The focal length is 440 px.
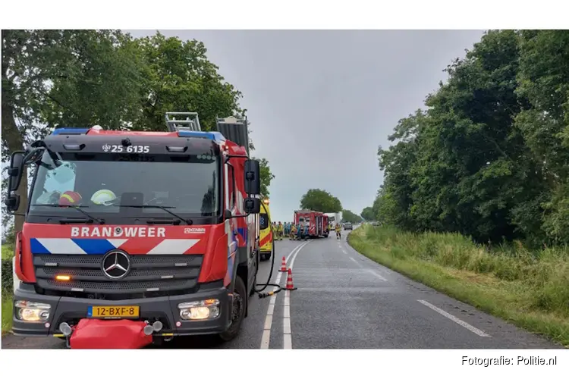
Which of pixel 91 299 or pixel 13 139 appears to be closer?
pixel 91 299

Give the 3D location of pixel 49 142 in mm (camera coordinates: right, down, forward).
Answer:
(-2921, -590, 5457)

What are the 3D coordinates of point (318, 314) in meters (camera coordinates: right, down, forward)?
(0.64, 2.39, 8.34)

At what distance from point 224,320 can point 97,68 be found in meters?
12.1

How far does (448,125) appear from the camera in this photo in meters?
26.0

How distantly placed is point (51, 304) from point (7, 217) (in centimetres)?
582

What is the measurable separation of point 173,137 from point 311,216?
40954mm

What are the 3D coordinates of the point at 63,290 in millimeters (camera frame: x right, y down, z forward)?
(-2518, 1153, 4996)

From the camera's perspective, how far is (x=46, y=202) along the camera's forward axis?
17.0ft

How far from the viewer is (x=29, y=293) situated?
501 cm

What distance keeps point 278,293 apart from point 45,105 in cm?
930

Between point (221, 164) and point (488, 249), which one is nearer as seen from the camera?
point (221, 164)

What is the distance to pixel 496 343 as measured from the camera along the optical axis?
649cm

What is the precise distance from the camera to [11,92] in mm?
12281

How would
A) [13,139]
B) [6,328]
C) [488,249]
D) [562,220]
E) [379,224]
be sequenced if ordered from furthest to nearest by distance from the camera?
[379,224] → [488,249] → [562,220] → [13,139] → [6,328]

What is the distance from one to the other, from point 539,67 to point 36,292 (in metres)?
20.6

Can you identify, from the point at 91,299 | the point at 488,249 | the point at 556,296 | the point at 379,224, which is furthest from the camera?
the point at 379,224

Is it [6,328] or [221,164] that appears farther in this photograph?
[6,328]

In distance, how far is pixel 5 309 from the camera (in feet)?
25.1

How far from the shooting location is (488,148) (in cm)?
2647

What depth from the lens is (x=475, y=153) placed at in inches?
1044

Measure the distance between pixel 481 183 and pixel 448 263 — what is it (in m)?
9.19

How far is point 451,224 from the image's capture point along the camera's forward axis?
31.0 metres
